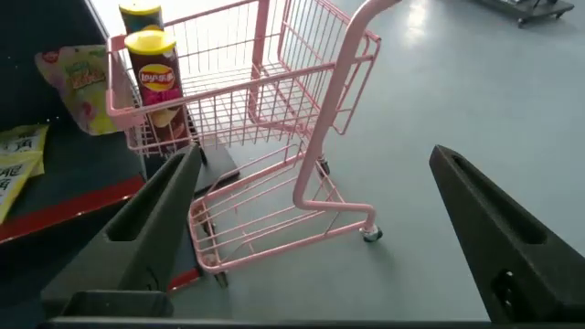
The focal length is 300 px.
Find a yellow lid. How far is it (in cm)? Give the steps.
Location: (147, 41)
Edge pixels: (124, 42), (175, 42)
Size in the image = 175 - 124 = 51 px
Physical size: about 7.0 cm
Depth = focal length * physical size / size in the image = 300 * 7.0 / 51 = 41.2 cm
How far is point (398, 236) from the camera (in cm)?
113.3
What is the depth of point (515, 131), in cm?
150.5
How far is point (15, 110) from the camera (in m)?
0.732
